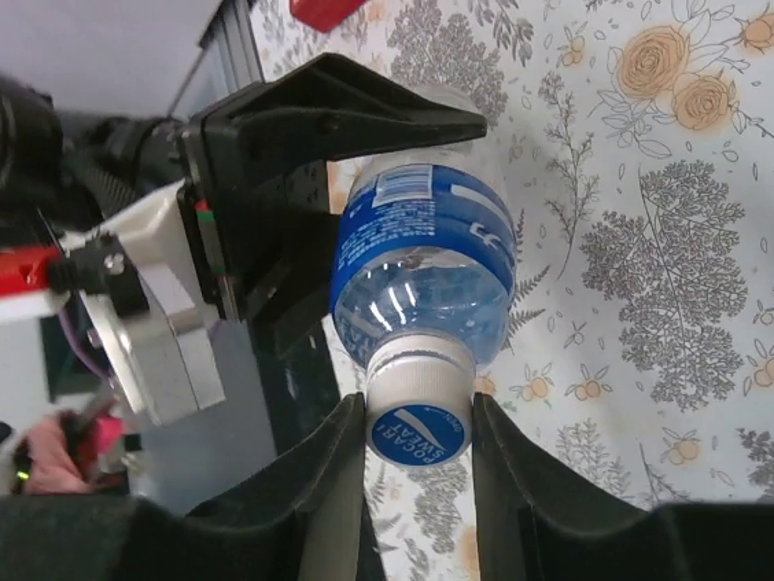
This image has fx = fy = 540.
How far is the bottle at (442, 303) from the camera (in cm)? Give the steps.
Real span: about 5.6 cm
Endpoints: (331, 303), (511, 303)
Apparent span = 511 - 331 = 180 px
Depth = focal length * real span / apparent span = 540 * 5.6 / 180 = 16.8 cm
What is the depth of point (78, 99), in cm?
71.4
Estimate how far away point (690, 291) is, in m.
0.283
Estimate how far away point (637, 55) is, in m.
0.305
